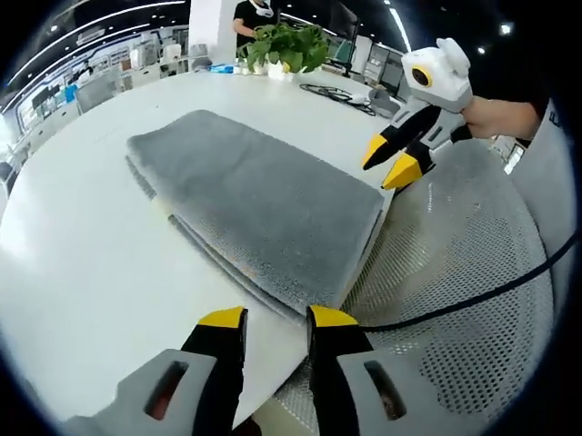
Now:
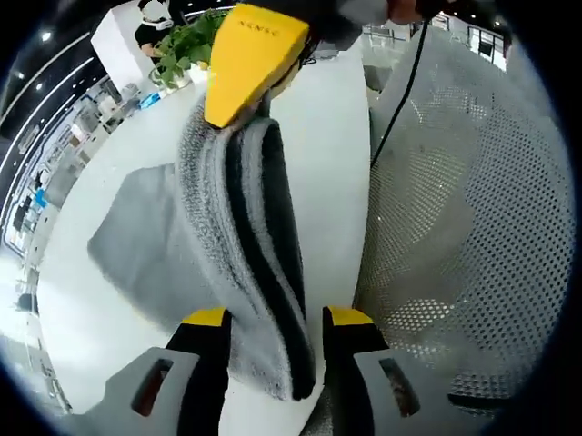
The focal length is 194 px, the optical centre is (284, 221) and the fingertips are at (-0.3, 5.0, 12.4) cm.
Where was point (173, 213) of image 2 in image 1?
[245, 159]
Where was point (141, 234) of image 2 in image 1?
[199, 156]
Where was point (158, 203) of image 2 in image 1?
[231, 146]
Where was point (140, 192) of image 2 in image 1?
[211, 128]
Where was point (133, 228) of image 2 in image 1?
[191, 148]
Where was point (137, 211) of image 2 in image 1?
[202, 139]
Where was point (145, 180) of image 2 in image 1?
[219, 124]
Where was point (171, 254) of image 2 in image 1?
[230, 184]
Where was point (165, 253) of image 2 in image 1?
[224, 180]
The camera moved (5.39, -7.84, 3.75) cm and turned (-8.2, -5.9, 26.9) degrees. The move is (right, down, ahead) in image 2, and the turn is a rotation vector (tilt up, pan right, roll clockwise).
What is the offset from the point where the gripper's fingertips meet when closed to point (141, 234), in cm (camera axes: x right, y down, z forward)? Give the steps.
In image 1: (199, 156)
Lens distortion: too large to triangulate
Estimated depth ≈ 18.7 cm
Right of the camera ≈ -17.3 cm
Down from the camera ≈ 1.6 cm
From the fingertips = (right, down, depth) - fingertips = (-17.3, 1.6, 18.7) - (-0.3, 5.0, 12.4) = (-17.0, -3.4, 6.3) cm
Would the fingertips close on that exact spot? no
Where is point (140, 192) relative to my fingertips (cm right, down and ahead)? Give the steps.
In image 1: (211, 128)
Lens distortion: large, but it has little effect on this depth
Without the rotation = (211, 128) rotated by (8.2, 5.9, -26.9) degrees = (188, 138)
Parallax in y = 138 - 192 = -54 px
Pixels from centre = 138 - 221 = -83 px
Depth = (focal length * move down - pixels from centre * move ahead) / parallax = (194 * (-7.84) - (-83) * 3.75) / (-54) = (-1520.96 - (-311.25)) / (-54) = -1209.71 / (-54) = 22.4 cm
Right of the camera ≈ -21.1 cm
Down from the camera ≈ -4.3 cm
From the fingertips = (right, down, depth) - fingertips = (-21.1, -4.3, 22.4) - (-0.3, 5.0, 12.4) = (-20.8, -9.3, 10.0) cm
Would the fingertips close on that exact spot? no
